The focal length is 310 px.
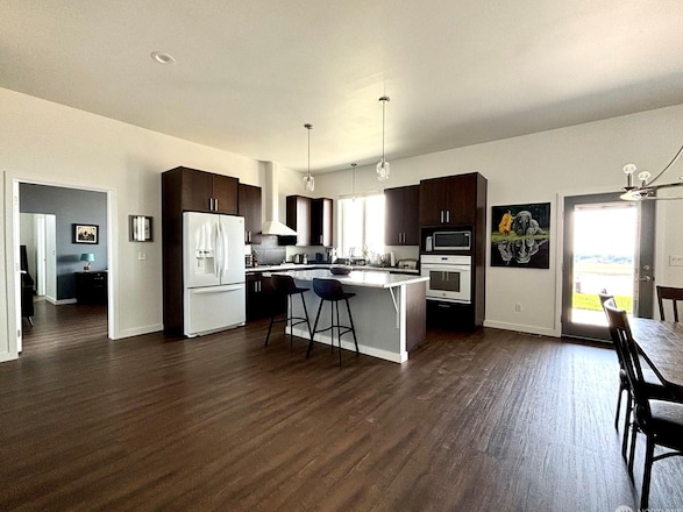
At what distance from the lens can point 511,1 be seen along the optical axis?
2.18m

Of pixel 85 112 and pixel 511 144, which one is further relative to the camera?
pixel 511 144

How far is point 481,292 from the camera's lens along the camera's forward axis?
512 centimetres

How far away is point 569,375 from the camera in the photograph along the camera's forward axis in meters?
3.26

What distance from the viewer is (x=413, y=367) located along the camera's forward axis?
3425 millimetres

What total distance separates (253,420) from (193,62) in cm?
320

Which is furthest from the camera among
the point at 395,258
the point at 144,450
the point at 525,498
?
the point at 395,258

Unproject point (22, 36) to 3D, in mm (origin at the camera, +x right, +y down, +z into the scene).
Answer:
(-2652, -1825, 2519)

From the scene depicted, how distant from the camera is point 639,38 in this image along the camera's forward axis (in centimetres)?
261

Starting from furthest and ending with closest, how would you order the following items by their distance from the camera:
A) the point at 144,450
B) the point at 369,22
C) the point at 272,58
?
the point at 272,58 > the point at 369,22 > the point at 144,450

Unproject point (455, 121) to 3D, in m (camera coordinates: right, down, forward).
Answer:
(1.56, -1.85, 4.30)

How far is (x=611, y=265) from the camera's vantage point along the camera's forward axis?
4.30 metres

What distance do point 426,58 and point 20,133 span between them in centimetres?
455

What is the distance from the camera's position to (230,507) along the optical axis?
5.07 feet

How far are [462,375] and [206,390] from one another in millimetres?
2526

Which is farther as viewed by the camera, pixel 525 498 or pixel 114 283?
pixel 114 283

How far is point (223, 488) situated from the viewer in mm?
1676

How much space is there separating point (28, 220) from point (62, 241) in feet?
6.26

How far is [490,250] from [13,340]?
658cm

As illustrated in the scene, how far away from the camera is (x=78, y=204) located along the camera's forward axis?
7.54 metres

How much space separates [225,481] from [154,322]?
3.80 m

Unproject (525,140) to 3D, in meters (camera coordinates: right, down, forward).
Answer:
(2.84, -1.79, 4.87)

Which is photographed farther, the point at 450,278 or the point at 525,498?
the point at 450,278
